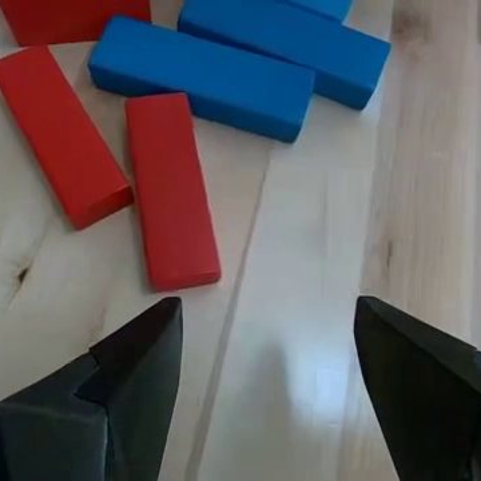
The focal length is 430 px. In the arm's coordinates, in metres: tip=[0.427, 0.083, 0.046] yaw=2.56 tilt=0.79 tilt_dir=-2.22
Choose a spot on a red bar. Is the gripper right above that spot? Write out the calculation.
Red bar: pixel (76, 159)
Going straight down, the gripper lands at: (250, 351)
Error right in the image ≈ -0.065 m
Error up in the image ≈ 0.064 m
Image right, in the arm's axes = (cos(yaw), sin(yaw)) = (cos(2.56), sin(2.56)) = (-0.836, 0.549)
Image up, in the arm's axes = (-sin(yaw), cos(yaw)) = (-0.549, -0.836)
Move = error right * image right + error up * image up = -0.065 * (-0.836, 0.549) + 0.064 * (-0.549, -0.836) = (0.019, -0.089) m
Goal = tip + move = (0.427, 0.083) + (0.019, -0.089) = (0.446, -0.006) m
Length of the move = sqrt(0.019^2 + (-0.089)^2) = 0.091 m
Lined up (within 0.02 m)? 0.091 >= 0.02, so no
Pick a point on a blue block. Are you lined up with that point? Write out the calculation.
Blue block: pixel (249, 91)
Going straight down, the gripper lands at: (250, 351)
Error right in the image ≈ 0.000 m
Error up in the image ≈ 0.099 m
Image right, in the arm's axes = (cos(yaw), sin(yaw)) = (cos(2.56), sin(2.56)) = (-0.836, 0.549)
Image up, in the arm's axes = (-sin(yaw), cos(yaw)) = (-0.549, -0.836)
Move = error right * image right + error up * image up = 0.000 * (-0.836, 0.549) + 0.099 * (-0.549, -0.836) = (-0.054, -0.083) m
Goal = tip + move = (0.427, 0.083) + (-0.054, -0.083) = (0.373, 0.000) m
Length of the move = sqrt((-0.054)^2 + (-0.083)^2) = 0.099 m
Lined up (within 0.02 m)? 0.099 >= 0.02, so no
